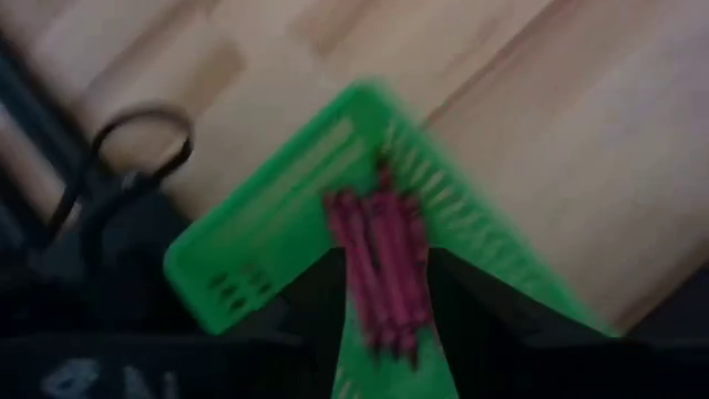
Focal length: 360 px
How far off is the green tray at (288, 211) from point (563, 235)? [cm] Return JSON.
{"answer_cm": 13.8}
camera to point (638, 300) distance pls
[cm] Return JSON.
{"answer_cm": 17.3}
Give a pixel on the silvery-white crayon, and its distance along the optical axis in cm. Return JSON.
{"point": null, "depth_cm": null}
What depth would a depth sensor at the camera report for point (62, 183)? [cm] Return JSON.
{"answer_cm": 20.1}
